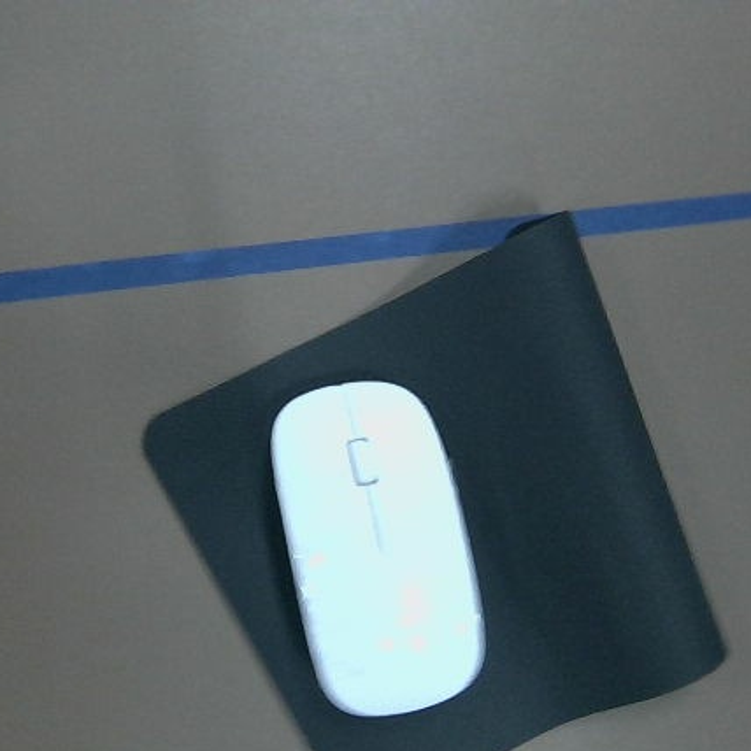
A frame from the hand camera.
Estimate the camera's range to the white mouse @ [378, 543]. 26 cm
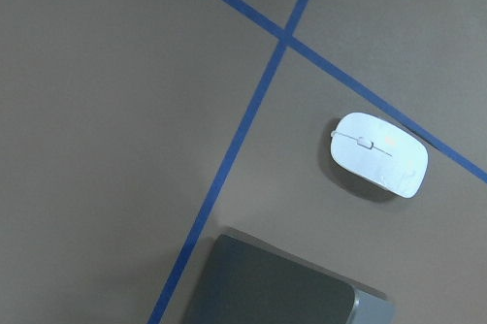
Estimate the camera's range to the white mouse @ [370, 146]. 42 cm
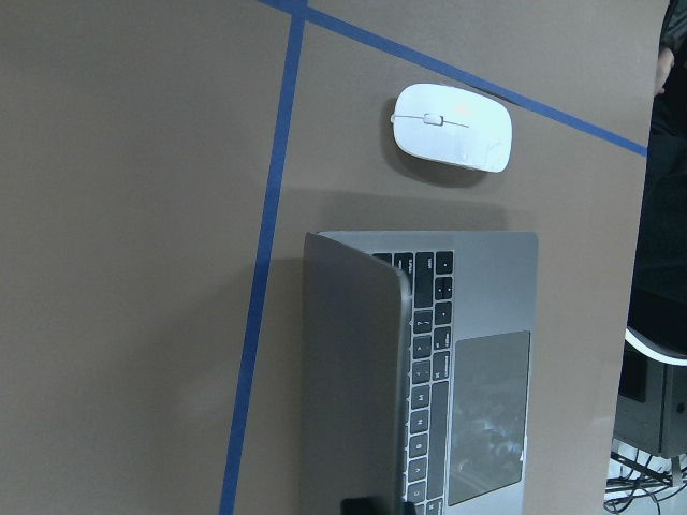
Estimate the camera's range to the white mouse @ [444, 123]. 38 cm
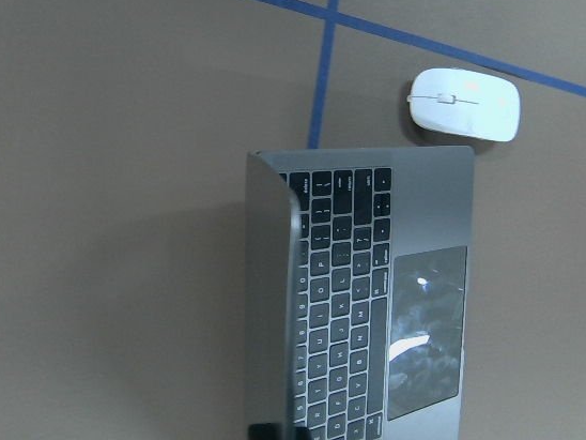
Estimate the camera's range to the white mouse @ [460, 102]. 44 cm
